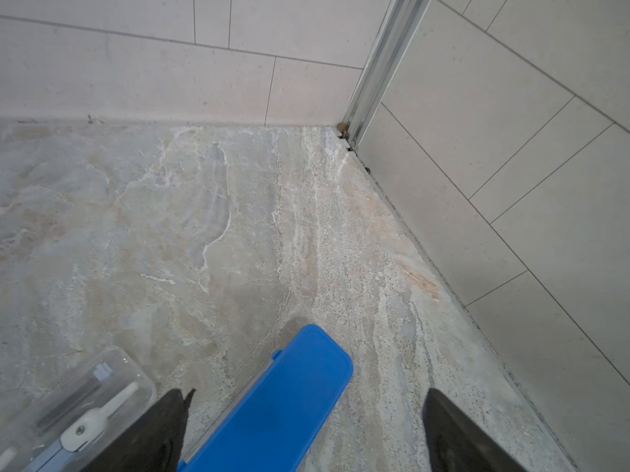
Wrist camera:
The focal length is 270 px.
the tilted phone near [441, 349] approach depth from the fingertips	Not in the image.
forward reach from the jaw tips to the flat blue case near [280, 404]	2.0 in.
